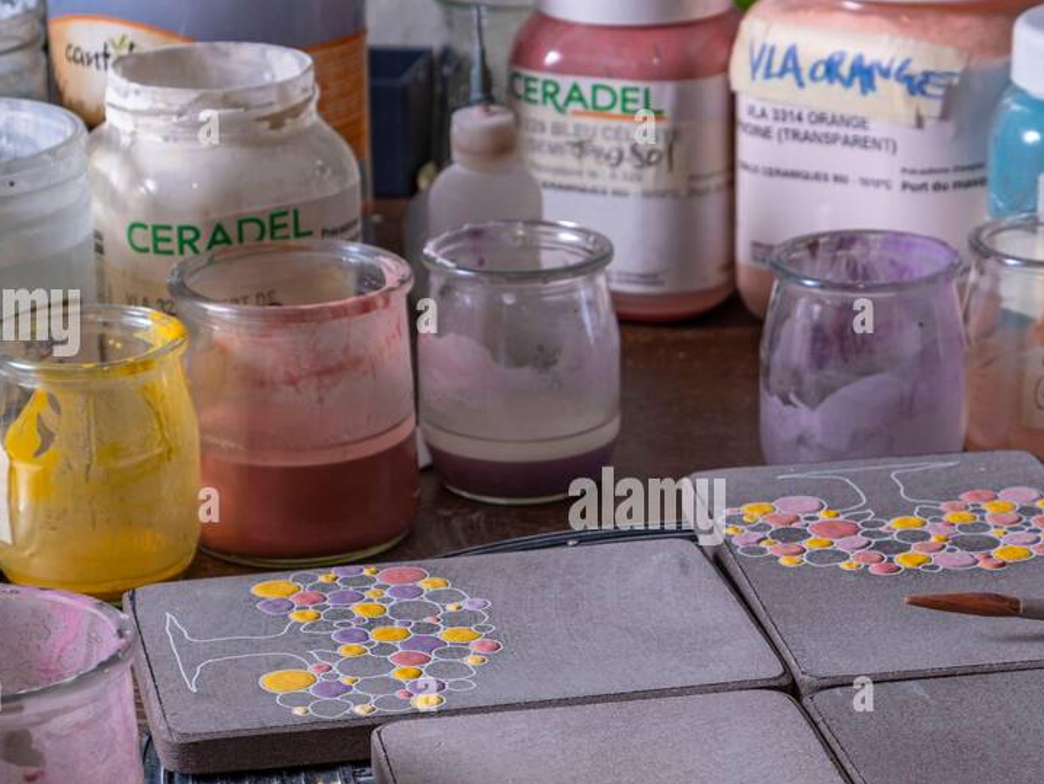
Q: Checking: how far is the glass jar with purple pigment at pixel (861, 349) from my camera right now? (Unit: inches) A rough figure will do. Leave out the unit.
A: 45
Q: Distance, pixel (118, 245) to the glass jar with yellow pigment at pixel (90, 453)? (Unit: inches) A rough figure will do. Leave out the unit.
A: 4
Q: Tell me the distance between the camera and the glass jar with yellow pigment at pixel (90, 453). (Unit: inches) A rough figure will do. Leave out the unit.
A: 42
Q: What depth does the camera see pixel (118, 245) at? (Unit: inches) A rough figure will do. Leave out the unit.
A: 45
